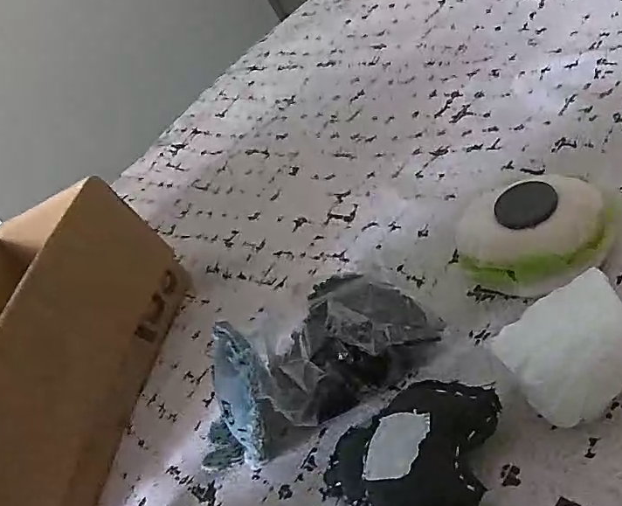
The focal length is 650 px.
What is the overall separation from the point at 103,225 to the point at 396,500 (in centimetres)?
25.0

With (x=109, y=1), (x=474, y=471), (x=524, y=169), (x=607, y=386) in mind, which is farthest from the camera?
(x=109, y=1)

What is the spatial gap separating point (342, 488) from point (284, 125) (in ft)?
1.169

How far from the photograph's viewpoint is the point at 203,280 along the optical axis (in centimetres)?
41.2

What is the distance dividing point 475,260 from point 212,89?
1.608 ft

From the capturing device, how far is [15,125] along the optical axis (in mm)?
1424

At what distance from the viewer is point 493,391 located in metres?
0.202

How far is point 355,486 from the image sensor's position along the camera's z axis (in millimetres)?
213

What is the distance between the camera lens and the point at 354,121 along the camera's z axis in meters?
0.464

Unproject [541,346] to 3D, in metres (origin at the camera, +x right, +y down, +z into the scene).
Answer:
(0.070, 0.028, 0.190)

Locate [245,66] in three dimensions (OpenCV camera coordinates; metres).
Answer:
(-0.073, -0.193, 0.656)

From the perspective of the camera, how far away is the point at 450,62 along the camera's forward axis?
45.1 cm

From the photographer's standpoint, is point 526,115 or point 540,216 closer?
point 540,216

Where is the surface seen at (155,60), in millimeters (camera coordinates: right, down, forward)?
(-418, -507, 1626)

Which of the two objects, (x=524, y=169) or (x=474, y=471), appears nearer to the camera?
(x=474, y=471)

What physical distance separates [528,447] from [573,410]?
0.93 inches

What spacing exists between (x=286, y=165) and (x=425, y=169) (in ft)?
0.463

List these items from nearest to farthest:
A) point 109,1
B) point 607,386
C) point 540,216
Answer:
point 607,386
point 540,216
point 109,1

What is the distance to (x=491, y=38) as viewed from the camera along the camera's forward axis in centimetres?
44.6

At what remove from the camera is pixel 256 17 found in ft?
5.846

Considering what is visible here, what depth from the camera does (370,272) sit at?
12.00 inches

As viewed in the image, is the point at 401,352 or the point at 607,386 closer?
the point at 607,386

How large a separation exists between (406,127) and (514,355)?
0.244 m
